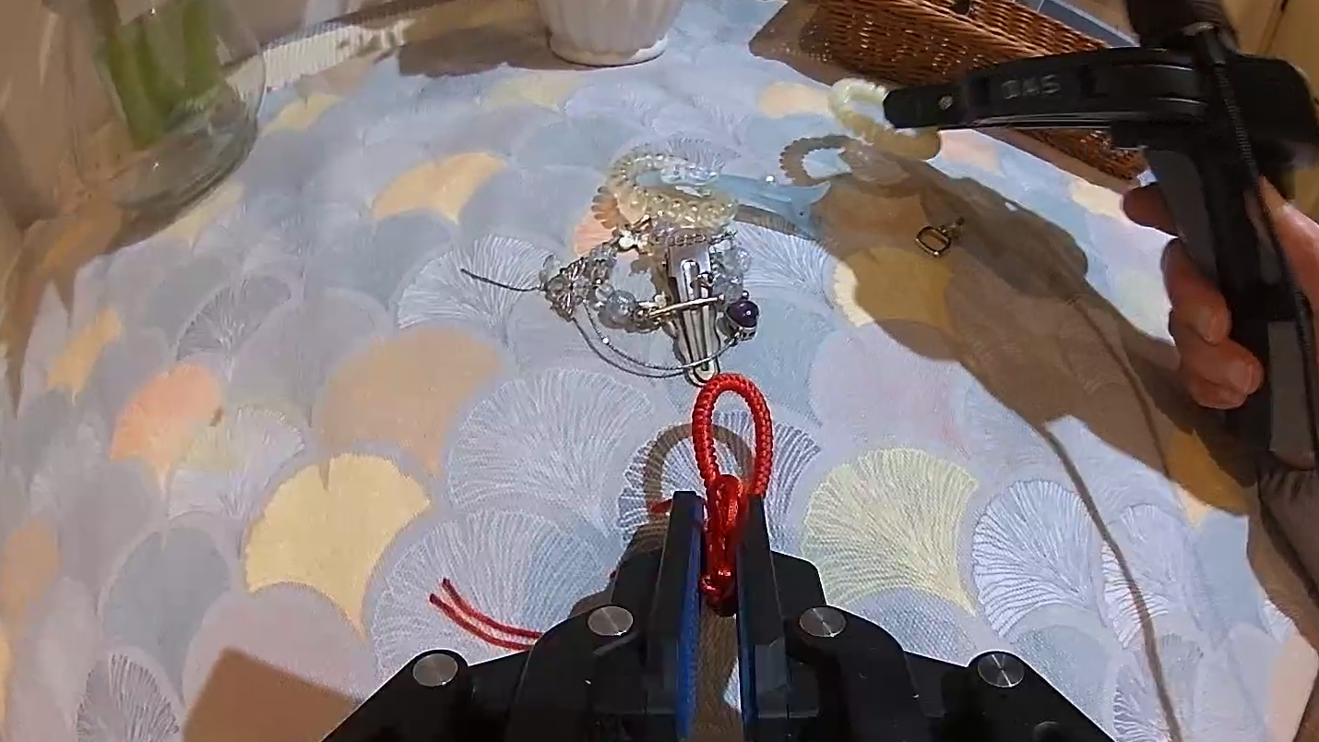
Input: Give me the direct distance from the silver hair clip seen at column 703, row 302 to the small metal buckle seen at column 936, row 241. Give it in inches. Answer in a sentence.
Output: The 3D distance between the silver hair clip seen at column 703, row 302 and the small metal buckle seen at column 936, row 241 comes to 4.3 inches.
